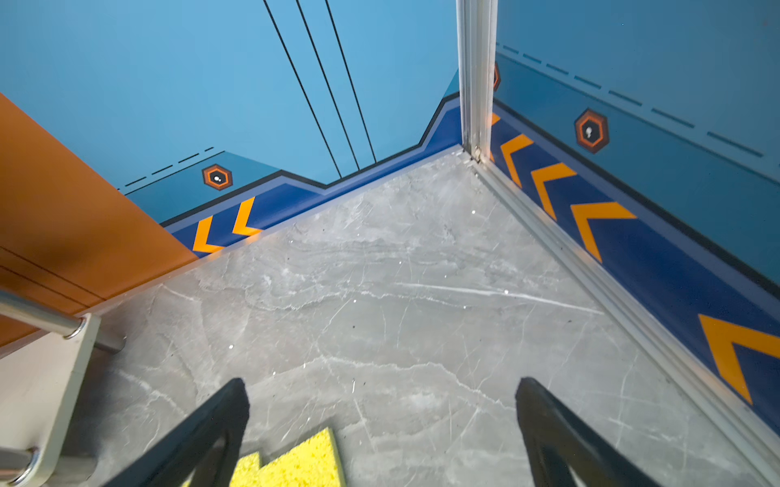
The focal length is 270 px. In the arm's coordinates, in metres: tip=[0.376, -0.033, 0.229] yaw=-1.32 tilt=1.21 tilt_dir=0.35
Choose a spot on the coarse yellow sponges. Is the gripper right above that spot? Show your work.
Coarse yellow sponges: at (304, 464)
Where the gripper would land: (439, 456)
Offset right in the image ≈ -0.126 m
Offset up in the image ≈ -0.002 m
Image right, in the arm's axes = (cos(yaw), sin(yaw)) = (cos(-1.32), sin(-1.32)) = (0.248, -0.969)
Image up, in the arm's axes = (-sin(yaw), cos(yaw)) = (0.969, 0.248)
Move = offset right × image right + offset up × image up = -0.126 × (0.248, -0.969) + (-0.002) × (0.969, 0.248) = (-0.033, 0.122) m
Target = tip + move = (0.376, -0.033) + (-0.033, 0.122) = (0.343, 0.089) m
Distance to move = √((-0.033)² + 0.122²) = 0.126 m
Lined up (within 0.02 m)? 0.126 ≥ 0.02, so no
